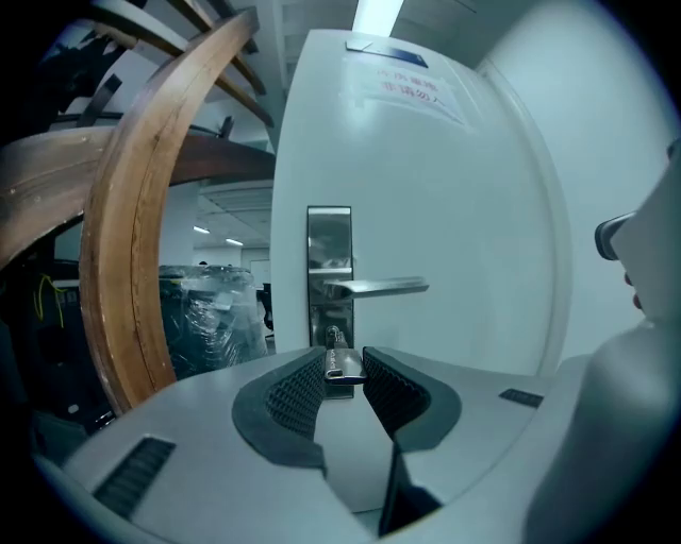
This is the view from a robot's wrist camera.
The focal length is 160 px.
- Point to the key, then give the depth in centimetres.
- x=344, y=361, 10 centimeters
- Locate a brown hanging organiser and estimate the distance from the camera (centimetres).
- Not in frame
- Any lock plate in view?
- Yes
- Could you tell me how far apart pixel x=458, y=166 and the handle at pixel x=375, y=286 really are? Answer in centimetres. Round it.
- 33 centimeters
